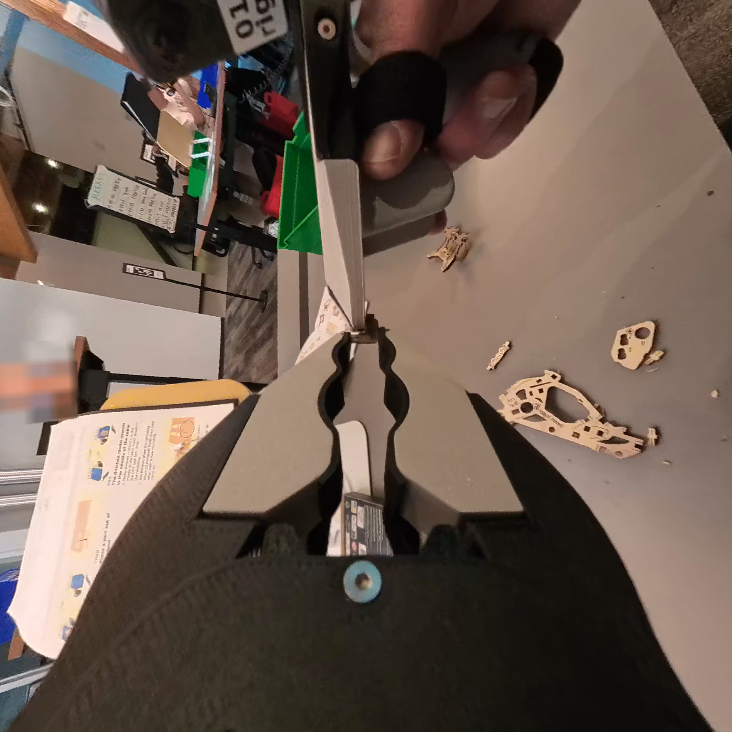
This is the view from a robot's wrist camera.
the depth at the spot at <12, 656>, in centimetres? Digits only.
Answer:
106.1
Judging from the image, how far is the spot at <553, 377> from the spot at <12, 656>, in centimetres? Digits only.
Answer:
187.0
Tell me how far into the scene the spot at <631, 196> sits, measured from the camera. Use centimetres. Digits only.
Answer:
22.3
Please tell me the depth of the spot at <276, 186> as seen from the camera. Use centimetres. Digits only.
Answer:
258.1
is the spot at <553, 377> further away than 50 cm from cam
Write 1 for yes and 0 for no.
Answer:
0
Which is closer to where the photo was taken from, the spot at <485, 8> or the spot at <606, 246>?
Answer:
spot at <485, 8>
Distance of the spot at <535, 129> from the lens, in centimetres? Digits only.
Answer:
28.8
